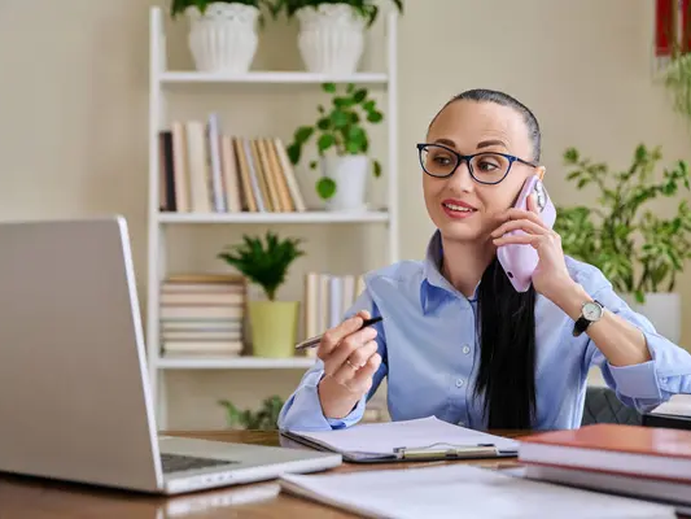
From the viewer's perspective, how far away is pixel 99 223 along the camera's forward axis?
934 millimetres

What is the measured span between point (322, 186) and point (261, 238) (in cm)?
38

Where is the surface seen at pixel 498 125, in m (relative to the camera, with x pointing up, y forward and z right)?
(0.22, 1.78, 0.26)

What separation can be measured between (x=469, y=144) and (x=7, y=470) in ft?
3.10

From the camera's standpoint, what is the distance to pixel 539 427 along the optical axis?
5.76ft

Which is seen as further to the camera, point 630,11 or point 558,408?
point 630,11

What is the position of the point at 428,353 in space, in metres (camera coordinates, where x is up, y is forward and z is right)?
(-0.16, 1.82, 0.14)

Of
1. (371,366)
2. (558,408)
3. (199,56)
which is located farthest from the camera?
(199,56)

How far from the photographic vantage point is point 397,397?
184cm

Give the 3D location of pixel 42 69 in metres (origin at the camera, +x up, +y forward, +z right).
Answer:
(0.60, 3.38, -0.96)

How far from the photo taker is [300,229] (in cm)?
340

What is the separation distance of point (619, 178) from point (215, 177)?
119 centimetres

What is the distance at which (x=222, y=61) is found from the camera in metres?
3.13

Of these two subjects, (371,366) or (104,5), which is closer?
(371,366)

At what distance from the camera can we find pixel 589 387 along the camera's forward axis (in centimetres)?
202

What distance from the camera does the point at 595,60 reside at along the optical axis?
3.41 metres

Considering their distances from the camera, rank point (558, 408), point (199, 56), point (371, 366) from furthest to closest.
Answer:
1. point (199, 56)
2. point (558, 408)
3. point (371, 366)

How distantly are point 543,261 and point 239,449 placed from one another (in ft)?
2.06

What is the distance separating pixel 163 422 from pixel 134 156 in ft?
2.76

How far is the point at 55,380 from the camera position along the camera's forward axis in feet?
3.33

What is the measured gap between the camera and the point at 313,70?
3.17 metres

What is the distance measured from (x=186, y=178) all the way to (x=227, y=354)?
1.75ft

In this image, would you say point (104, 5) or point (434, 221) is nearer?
point (434, 221)
